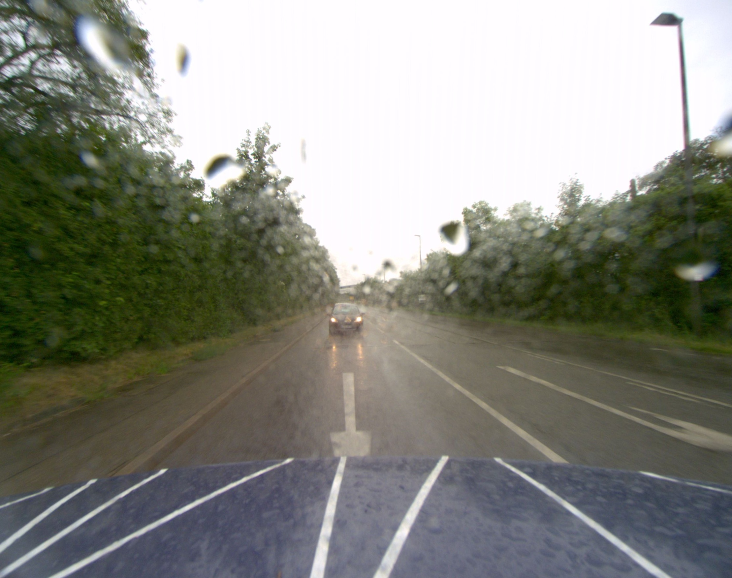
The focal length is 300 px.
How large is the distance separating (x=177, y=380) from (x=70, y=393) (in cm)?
189

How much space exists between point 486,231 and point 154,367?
2171cm

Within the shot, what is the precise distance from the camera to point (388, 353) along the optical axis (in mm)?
9140

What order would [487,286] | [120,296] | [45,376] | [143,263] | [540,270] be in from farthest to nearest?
[487,286] → [540,270] → [143,263] → [120,296] → [45,376]

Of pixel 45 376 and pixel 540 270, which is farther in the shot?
pixel 540 270

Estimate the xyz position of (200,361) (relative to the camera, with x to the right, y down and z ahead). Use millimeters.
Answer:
(-4746, 2059, 8102)

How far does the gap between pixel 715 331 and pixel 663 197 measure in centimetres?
447

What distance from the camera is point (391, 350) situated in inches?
383

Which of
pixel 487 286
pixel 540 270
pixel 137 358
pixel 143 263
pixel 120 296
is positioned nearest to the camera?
pixel 120 296

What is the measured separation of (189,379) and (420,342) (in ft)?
25.4

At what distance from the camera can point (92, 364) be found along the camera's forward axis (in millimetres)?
5494

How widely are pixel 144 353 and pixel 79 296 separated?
111 inches

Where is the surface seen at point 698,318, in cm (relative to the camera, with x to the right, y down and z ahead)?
(981, 91, 970)

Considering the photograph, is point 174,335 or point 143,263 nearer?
point 143,263

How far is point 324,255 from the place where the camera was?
56.0m

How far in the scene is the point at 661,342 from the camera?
32.3 feet

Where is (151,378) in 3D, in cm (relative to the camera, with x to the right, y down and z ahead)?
(-480, 199, 621)

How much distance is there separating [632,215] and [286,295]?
2159 cm

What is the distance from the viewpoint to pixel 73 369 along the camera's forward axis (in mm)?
5438

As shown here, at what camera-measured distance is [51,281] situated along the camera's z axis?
16.4 ft

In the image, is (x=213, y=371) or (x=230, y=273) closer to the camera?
(x=213, y=371)

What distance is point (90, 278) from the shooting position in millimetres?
5718

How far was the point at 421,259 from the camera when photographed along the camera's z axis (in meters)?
40.5
